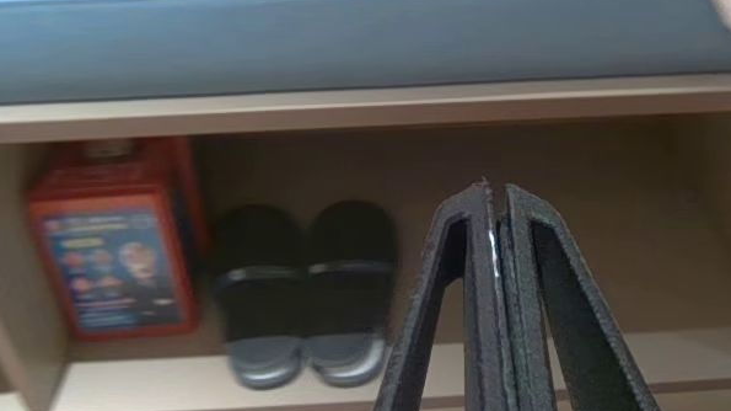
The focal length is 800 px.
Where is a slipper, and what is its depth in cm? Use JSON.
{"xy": [354, 246], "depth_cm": 95.5}
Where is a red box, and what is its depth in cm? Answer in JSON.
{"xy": [113, 197], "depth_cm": 78.0}
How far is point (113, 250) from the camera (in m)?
0.814
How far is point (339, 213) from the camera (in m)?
1.007
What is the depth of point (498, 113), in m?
0.615
